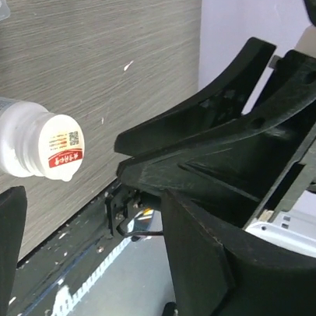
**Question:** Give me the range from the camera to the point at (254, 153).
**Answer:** 206 mm

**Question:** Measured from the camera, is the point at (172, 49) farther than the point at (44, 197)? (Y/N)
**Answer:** Y

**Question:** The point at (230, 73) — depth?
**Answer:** 231 mm

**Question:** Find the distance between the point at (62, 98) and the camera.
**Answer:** 347 mm

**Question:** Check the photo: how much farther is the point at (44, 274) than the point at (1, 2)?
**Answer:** 178 mm

